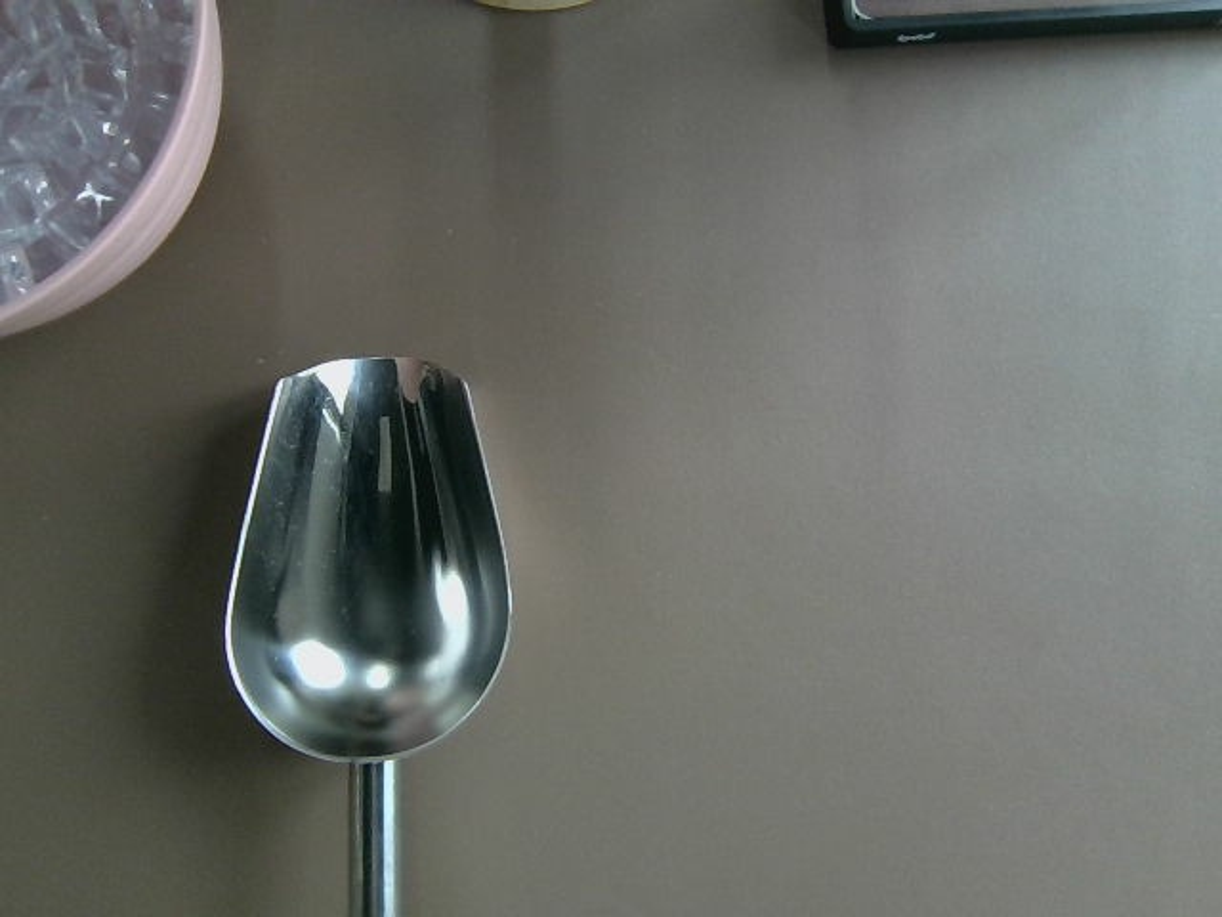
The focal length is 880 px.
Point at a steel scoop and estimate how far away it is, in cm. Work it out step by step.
Position in the image: (367, 572)
Edges: (225, 609), (501, 659)
Size in the image = sqrt((501 - 225)**2 + (659 - 609)**2) = 280 px
Physical size ~ 9.8 cm
Depth = focal length * physical size / size in the image = 880 * 9.8 / 280 = 30.8 cm
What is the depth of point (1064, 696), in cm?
37.7
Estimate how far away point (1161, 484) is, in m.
0.383
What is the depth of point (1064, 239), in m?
0.381
